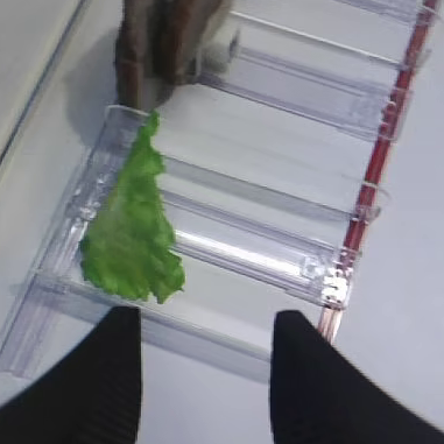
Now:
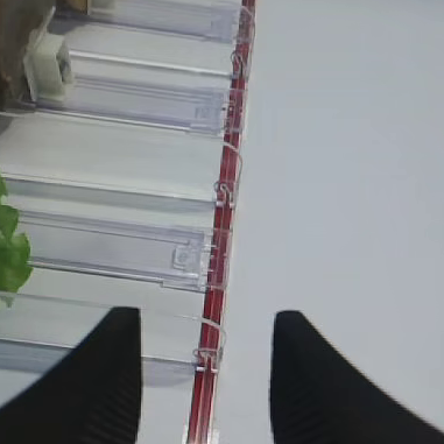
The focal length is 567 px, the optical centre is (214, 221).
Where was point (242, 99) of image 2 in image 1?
[404, 102]
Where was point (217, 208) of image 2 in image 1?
[352, 221]
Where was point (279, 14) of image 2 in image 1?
out of view
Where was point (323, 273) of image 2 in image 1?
[439, 314]
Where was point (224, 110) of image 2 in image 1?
[382, 112]
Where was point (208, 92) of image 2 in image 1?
[369, 87]
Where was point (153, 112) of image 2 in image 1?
[309, 101]
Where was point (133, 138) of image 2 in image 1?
[285, 129]
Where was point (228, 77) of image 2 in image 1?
[397, 67]
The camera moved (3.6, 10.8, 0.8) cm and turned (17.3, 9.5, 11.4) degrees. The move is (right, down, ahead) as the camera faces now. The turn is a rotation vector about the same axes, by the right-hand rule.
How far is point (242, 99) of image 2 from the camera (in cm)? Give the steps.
Match in image 1: (404, 102)
Lens distortion: small
Without the rotation = (404, 102) rotated by (-17.3, -9.5, -11.4) degrees = (292, 252)
Disparity in y = 252 - 99 = 153 px
Pixels from centre = 252 - 221 = 31 px
Depth = (focal length * move down - pixels from centre * move ahead) / disparity = (567 * 10.8 - 31 * 0.8) / 153 = (6123.6 - 24.8) / 153 = 6098.8 / 153 = 39.9 cm
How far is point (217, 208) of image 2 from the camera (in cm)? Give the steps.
Match in image 1: (352, 221)
Lens distortion: small
Without the rotation = (352, 221) rotated by (-17.3, -9.5, -11.4) degrees = (273, 375)
Disparity in y = 375 - 208 = 167 px
Pixels from centre = 375 - 221 = 154 px
Depth = (focal length * move down - pixels from centre * move ahead) / disparity = (567 * 10.8 - 154 * 0.8) / 167 = (6123.6 - 123.2) / 167 = 6000.4 / 167 = 35.9 cm
